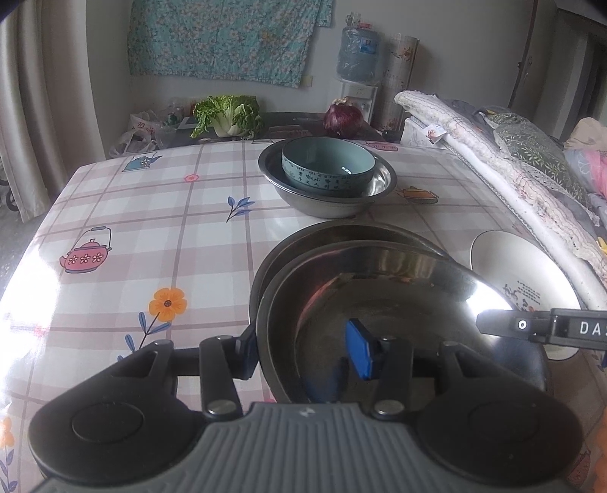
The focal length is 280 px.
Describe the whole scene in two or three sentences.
A black gripper reaches over a table covered with a checked, patterned cloth, close to large shiny metal bowls. Farther back are a smaller bowl resting in a metal one, a leafy green vegetable and a purple onion. Folded fabrics are piled along the right side, and a patterned cloth hangs on the back wall.
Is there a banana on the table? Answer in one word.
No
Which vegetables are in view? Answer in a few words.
A leafy green cabbage and a purple onion
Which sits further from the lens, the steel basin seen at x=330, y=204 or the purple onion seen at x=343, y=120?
the purple onion
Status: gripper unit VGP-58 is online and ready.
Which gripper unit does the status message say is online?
The gripper unit that is online is VGP-58.
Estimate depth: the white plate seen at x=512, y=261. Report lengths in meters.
0.290 meters
